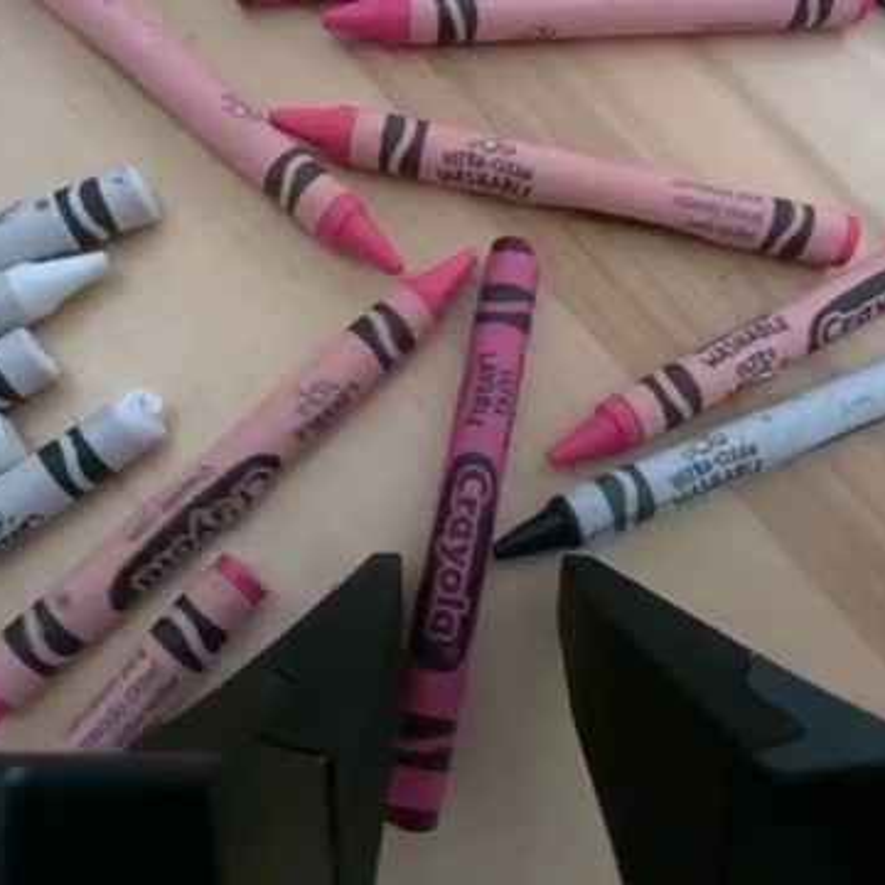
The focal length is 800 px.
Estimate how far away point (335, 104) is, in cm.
12.8
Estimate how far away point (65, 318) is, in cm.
11.7
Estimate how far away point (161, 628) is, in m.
0.102
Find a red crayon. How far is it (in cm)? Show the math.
Position in the image: (502, 320)
Endpoints: (407, 829), (515, 239)
Size in the image = √((515 − 407)² + (829 − 239)²) = 600 px
True size ≈ 8.2 cm
Depth = focal length × true size ÷ size in the image = 800 × 8.2 ÷ 600 = 10.9 cm
